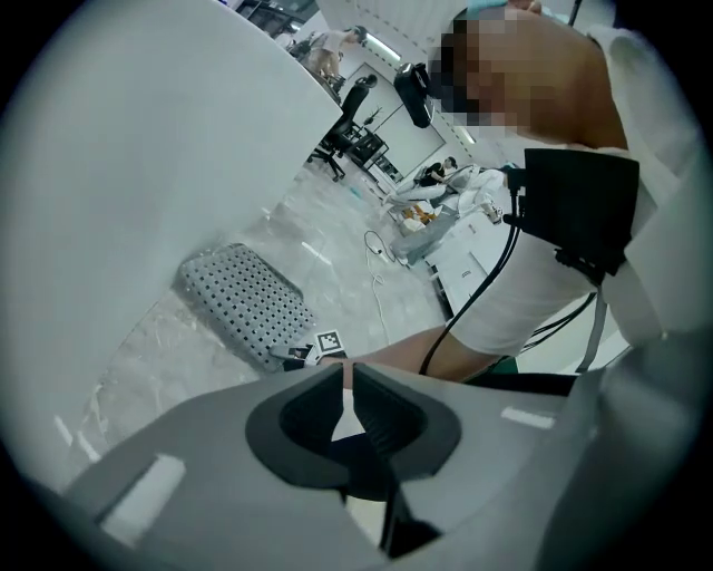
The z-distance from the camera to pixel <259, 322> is 43 cm.
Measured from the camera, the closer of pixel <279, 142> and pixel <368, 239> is pixel <279, 142>.
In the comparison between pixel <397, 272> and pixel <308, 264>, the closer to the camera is pixel <308, 264>.
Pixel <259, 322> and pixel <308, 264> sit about 41 cm from each other.
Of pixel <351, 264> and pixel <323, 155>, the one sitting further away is pixel <323, 155>.
